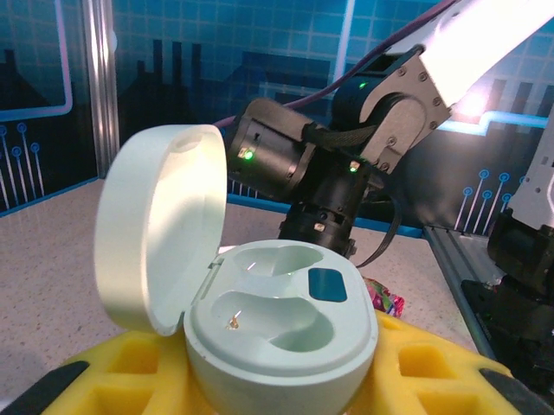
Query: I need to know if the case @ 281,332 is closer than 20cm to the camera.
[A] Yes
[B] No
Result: A
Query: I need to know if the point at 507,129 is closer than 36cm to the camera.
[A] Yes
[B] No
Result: B
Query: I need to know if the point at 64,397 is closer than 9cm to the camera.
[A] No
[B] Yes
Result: B
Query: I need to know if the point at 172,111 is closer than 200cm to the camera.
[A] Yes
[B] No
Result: A
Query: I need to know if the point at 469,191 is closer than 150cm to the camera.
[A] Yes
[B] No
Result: A
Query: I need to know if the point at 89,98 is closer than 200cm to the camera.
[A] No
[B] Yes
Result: B
